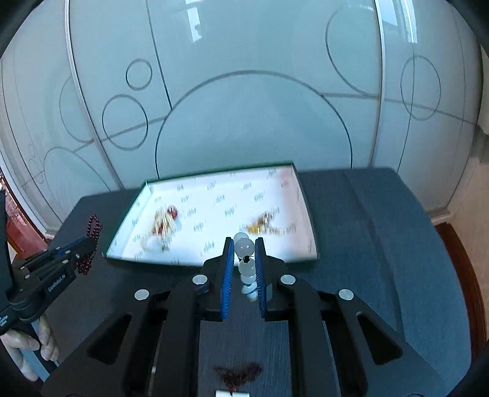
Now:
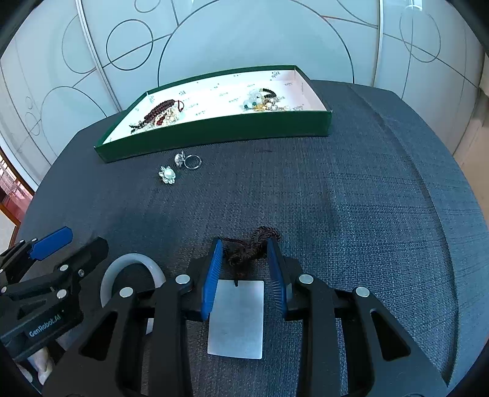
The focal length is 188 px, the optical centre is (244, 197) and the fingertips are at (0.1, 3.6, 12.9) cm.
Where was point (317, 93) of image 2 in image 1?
[309, 215]
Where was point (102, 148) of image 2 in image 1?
[110, 259]
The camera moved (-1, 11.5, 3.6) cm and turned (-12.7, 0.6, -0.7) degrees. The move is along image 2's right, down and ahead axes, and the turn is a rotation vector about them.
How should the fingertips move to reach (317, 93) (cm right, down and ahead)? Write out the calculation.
Same point in image 1: (309, 215)
Lens distortion: too large to triangulate
Depth ≈ 21.4 cm
Right of the camera ≈ 9.9 cm
Down from the camera ≈ -14.1 cm
Offset = (right, down, depth) − fingertips = (9.9, -14.1, 21.4) − (0.1, 3.6, 12.9) = (9.8, -17.7, 8.5) cm
Would the fingertips close on that exact spot? no
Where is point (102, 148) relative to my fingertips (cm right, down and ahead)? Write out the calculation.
Same point in image 1: (110, 259)
Lens distortion: too large to triangulate
Depth ≈ 21.4 cm
Right of the camera ≈ -21.0 cm
Down from the camera ≈ -7.3 cm
Offset = (right, down, depth) − fingertips = (-21.0, -7.3, 21.4) − (0.1, 3.6, 12.9) = (-21.1, -10.9, 8.5) cm
Would the fingertips close on that exact spot? no
